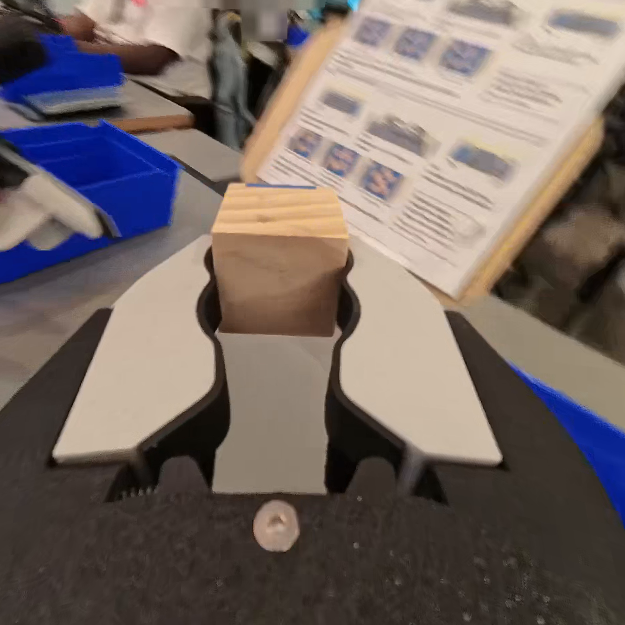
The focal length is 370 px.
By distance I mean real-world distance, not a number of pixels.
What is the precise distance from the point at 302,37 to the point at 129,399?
3458 millimetres

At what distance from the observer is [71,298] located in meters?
0.420

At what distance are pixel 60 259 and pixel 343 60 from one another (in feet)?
1.422

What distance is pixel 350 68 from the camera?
0.415 m

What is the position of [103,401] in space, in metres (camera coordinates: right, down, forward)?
(-0.039, 0.016, 0.069)

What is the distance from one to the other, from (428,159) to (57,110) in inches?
29.97

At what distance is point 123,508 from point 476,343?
0.074 metres

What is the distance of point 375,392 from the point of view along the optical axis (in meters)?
0.076

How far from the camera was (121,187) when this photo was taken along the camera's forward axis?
0.447m

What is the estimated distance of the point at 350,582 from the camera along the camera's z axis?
4.9cm

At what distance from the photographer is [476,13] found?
14.35 inches

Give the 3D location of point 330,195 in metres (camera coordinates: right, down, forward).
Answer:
(0.006, -0.041, 0.125)

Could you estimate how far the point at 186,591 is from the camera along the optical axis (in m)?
0.047

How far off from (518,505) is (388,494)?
0.75 inches

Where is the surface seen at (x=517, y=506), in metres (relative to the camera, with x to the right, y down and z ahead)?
(0.030, 0.027, 0.062)

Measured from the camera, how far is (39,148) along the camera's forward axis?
0.508m

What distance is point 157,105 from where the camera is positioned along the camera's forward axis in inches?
35.42
